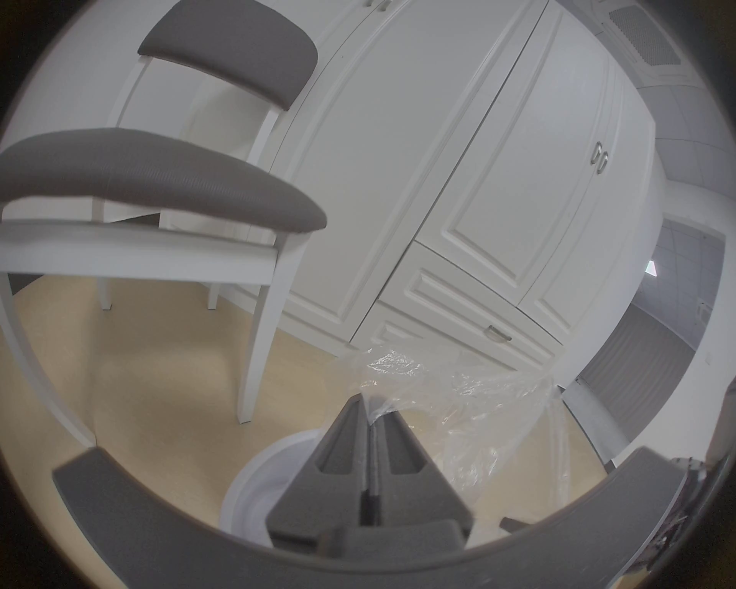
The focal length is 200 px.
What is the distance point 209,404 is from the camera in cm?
31.5

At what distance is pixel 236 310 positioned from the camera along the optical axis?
58.2cm

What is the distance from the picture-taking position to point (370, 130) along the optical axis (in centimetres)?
37.3

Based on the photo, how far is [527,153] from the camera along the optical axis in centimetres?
35.4

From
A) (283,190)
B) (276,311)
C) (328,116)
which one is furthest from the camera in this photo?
(328,116)

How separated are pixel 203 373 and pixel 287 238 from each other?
42.8 centimetres

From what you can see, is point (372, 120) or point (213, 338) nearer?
point (372, 120)

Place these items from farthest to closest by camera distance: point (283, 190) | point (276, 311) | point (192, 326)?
point (192, 326)
point (276, 311)
point (283, 190)

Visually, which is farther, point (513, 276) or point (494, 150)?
point (513, 276)

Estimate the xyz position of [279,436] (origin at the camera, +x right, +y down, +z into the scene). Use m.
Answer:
(-0.190, 0.303, 0.347)

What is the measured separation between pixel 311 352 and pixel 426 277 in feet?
1.381

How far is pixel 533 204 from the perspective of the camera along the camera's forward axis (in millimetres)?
409

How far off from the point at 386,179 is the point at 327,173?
14.1 cm

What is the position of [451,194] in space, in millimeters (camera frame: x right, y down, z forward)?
(201, -242, 423)

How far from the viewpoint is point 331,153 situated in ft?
1.310

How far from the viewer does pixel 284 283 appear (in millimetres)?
205

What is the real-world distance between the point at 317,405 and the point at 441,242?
52.1 centimetres

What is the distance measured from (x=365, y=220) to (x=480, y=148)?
1.119ft

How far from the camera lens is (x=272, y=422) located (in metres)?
0.365

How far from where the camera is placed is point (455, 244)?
1.546 ft

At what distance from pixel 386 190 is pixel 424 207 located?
101 millimetres

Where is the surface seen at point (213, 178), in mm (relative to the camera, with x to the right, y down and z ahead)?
(-102, -77, 98)

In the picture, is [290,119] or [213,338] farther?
[213,338]
